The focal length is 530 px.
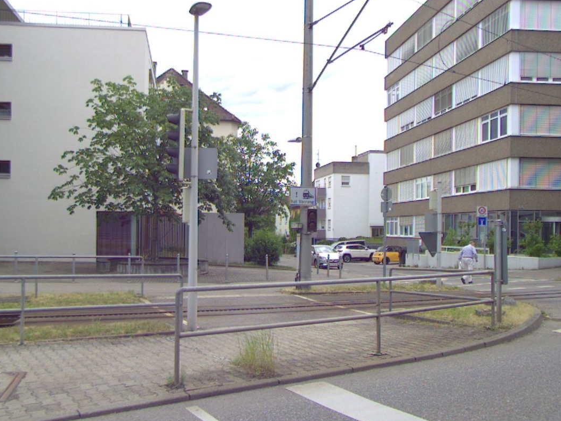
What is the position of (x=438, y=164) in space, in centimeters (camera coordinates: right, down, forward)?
(1292, -362, 4509)

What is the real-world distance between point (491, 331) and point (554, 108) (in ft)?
109

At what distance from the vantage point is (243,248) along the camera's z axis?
3015 cm

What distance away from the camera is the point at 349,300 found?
1245cm

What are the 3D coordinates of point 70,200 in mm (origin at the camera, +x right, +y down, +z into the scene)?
(-8447, -365, 20359)

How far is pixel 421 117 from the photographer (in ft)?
167

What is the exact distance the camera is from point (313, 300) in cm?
1213

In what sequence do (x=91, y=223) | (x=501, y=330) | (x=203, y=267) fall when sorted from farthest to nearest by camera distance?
(x=91, y=223) > (x=203, y=267) > (x=501, y=330)

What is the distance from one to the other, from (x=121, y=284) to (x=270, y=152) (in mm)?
18862

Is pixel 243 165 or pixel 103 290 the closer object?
pixel 103 290

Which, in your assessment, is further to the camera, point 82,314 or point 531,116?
point 531,116

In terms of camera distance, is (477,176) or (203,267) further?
(477,176)

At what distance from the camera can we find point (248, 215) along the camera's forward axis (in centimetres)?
3119

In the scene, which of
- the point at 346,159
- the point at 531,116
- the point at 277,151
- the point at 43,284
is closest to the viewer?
the point at 43,284

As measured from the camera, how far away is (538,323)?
920 cm

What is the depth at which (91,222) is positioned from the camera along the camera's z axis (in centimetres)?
2473

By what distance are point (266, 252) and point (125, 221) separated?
23.6ft

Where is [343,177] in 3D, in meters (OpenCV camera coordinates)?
(8.00, -4.16, 70.17)

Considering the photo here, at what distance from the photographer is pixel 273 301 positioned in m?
11.7

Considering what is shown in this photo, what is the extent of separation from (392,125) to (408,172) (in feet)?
22.3

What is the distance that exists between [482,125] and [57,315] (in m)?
36.2

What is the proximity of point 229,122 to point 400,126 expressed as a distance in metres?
18.0

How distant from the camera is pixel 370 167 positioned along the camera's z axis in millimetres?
70299
